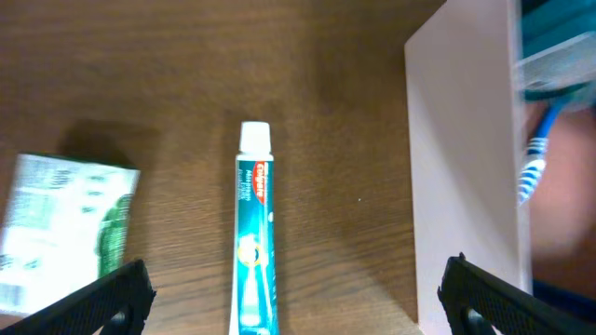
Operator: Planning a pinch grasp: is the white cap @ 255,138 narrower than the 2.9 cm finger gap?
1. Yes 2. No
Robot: 1. Yes
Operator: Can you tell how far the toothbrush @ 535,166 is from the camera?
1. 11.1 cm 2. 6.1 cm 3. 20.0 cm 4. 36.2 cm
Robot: 3. 20.0 cm
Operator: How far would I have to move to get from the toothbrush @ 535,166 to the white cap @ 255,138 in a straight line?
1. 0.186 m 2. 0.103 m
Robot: 1. 0.186 m
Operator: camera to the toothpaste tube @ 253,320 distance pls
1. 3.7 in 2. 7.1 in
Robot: 2. 7.1 in
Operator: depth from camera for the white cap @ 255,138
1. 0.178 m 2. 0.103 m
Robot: 1. 0.178 m
